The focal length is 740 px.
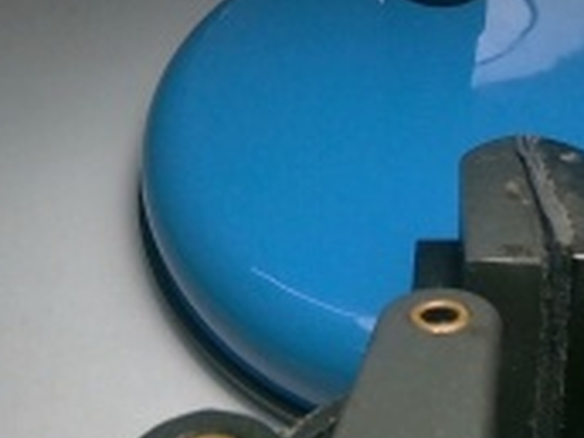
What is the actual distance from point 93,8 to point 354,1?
0.085 meters

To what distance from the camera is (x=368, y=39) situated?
16.2 cm

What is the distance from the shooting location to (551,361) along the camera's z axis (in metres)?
0.075

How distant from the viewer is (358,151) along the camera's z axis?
0.466 ft

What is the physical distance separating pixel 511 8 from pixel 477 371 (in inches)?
4.99

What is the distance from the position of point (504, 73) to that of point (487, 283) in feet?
0.293

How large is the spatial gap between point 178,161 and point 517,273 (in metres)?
0.087

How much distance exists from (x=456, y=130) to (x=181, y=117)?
5.5cm

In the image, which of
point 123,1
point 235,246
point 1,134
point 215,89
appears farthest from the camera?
point 123,1

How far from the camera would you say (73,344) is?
0.151m

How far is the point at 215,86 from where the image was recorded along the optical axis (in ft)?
0.516

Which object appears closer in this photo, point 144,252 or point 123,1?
point 144,252

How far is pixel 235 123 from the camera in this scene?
15.0cm

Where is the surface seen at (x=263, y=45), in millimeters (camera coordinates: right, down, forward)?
(-6, -38, 164)

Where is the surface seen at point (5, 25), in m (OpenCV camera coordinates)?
(-0.076, -0.053, 0.218)

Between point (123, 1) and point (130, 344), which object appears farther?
point (123, 1)

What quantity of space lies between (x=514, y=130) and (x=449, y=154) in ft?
0.048

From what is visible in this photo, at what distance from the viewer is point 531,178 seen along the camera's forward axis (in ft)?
0.297

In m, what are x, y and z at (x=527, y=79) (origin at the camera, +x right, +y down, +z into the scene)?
(0.050, -0.030, 0.150)

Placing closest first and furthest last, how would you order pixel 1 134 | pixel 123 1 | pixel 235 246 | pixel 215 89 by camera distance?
pixel 235 246 < pixel 215 89 < pixel 1 134 < pixel 123 1

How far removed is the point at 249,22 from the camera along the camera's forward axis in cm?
16.9

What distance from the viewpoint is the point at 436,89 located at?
0.493 ft
